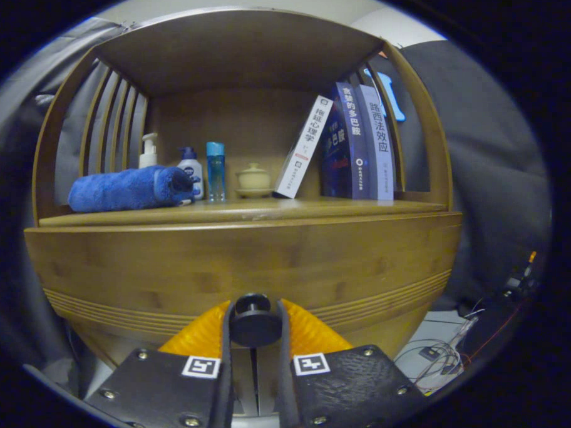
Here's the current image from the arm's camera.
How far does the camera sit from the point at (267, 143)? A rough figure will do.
Measured from the camera, the point at (267, 143) is 20 inches away.

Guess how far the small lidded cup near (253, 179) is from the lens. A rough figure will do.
Seen from the camera, the small lidded cup near (253, 179) lies at a depth of 16 inches.

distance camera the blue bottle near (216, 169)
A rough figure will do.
Looking through the camera, the blue bottle near (216, 169) is about 16 inches away.

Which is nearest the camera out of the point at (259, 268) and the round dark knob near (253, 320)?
When the point at (259, 268) and the round dark knob near (253, 320) are compared by distance to the camera, the closer is the round dark knob near (253, 320).

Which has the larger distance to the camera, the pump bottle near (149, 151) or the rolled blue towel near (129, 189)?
For the pump bottle near (149, 151) versus the rolled blue towel near (129, 189), the deeper object is the pump bottle.

